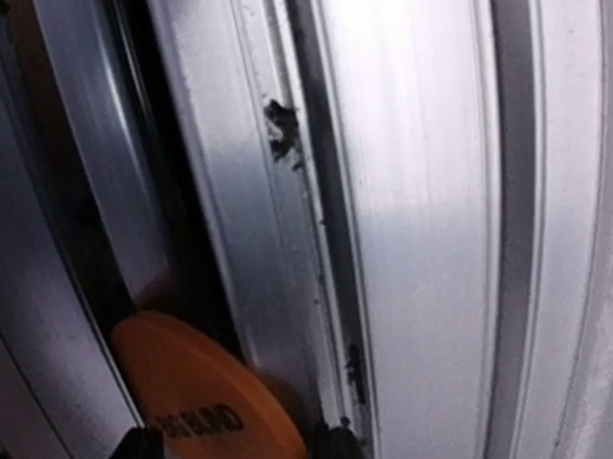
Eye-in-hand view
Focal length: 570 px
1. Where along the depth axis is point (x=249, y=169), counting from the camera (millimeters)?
The camera is 71 mm from point (x=249, y=169).
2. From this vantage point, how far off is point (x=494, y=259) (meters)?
0.085 m, roughly.
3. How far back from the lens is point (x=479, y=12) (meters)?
The depth is 0.066 m.
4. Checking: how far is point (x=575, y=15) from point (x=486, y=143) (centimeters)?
Around 2.2 cm.
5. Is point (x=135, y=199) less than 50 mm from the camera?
No.
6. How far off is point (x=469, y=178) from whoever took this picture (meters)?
Looks like 0.077 m.
